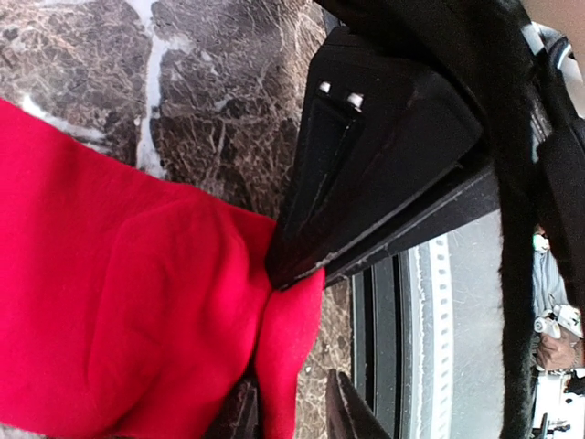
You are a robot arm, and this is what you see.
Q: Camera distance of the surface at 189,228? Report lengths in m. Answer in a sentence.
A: Measured from the camera, the surface at 189,228 is 0.085 metres away.
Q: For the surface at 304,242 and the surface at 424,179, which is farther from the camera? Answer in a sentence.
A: Of the surface at 304,242 and the surface at 424,179, the one farther from the camera is the surface at 304,242.
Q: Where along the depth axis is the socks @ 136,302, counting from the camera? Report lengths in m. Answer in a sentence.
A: From where the picture was taken, the socks @ 136,302 are about 0.070 metres away.
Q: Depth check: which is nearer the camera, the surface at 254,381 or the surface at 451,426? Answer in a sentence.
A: When the surface at 254,381 and the surface at 451,426 are compared by distance to the camera, the closer is the surface at 254,381.
